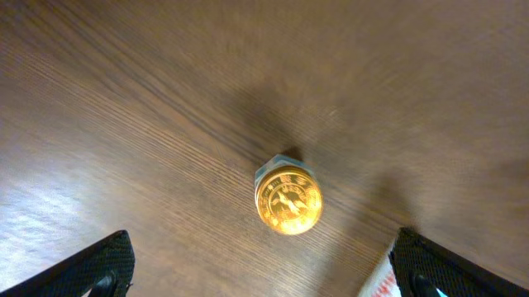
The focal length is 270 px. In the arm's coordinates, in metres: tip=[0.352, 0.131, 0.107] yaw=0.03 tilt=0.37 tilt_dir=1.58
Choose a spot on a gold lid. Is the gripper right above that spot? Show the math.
Gold lid: pixel (289, 200)
Where the gripper would land: (263, 198)
Error right in the picture ≈ 0.016 m
Error up in the picture ≈ -0.001 m
Picture right, in the arm's axes = (cos(yaw), sin(yaw)) = (cos(0.03), sin(0.03)) = (1.000, 0.030)
Picture up, in the arm's axes = (-sin(yaw), cos(yaw)) = (-0.030, 1.000)
Move = error right × picture right + error up × picture up = 0.016 × (1.000, 0.030) + (-0.001) × (-0.030, 1.000) = (0.016, -0.001) m
Target = tip + move = (0.352, 0.131) + (0.016, -0.001) = (0.368, 0.130) m
Distance to move = √(0.016² + (-0.001)²) = 0.016 m
Lined up (within 0.02 m)? 0.016 < 0.02, so yes
